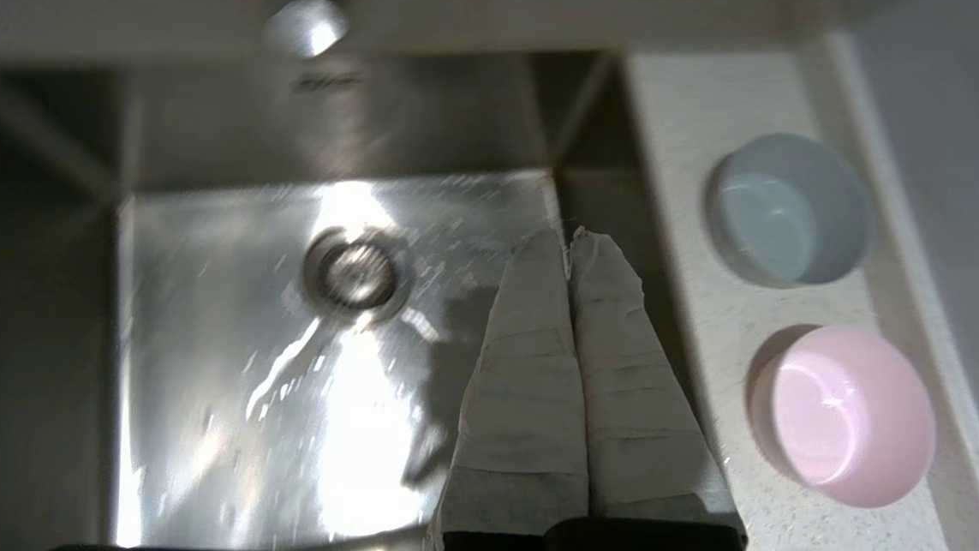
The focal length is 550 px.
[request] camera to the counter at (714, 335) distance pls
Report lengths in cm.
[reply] Approximately 42 centimetres
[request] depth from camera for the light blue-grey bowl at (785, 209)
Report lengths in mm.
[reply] Approximately 462 millimetres
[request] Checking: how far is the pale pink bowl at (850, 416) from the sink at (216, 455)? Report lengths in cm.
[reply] Approximately 57 centimetres
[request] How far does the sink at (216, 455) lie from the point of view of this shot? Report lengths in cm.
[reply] Approximately 54 centimetres
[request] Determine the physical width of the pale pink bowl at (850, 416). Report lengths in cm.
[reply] Approximately 12 centimetres
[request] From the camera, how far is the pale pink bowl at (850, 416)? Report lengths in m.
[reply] Approximately 0.42 metres
